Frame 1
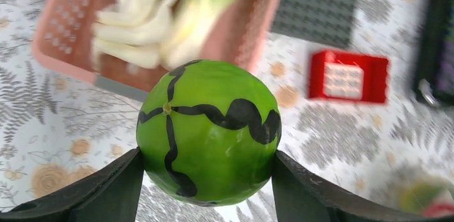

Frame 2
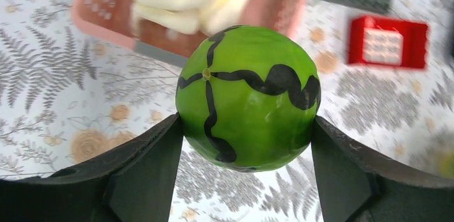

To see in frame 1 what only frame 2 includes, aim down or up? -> Down.
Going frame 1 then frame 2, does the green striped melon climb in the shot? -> Yes.
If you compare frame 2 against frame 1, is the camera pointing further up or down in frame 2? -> Down.
